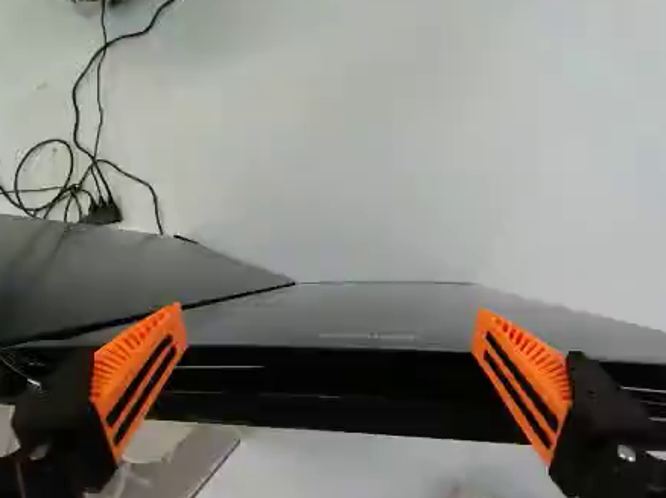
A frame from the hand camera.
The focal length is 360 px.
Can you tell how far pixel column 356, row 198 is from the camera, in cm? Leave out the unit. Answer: 101.6
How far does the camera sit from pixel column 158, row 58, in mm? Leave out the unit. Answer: 1125
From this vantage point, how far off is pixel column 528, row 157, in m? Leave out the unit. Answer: 0.954
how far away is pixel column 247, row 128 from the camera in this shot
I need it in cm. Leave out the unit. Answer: 107.2
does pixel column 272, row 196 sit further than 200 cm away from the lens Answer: No
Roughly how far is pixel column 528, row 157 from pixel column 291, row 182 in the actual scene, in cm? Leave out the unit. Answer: 64.9
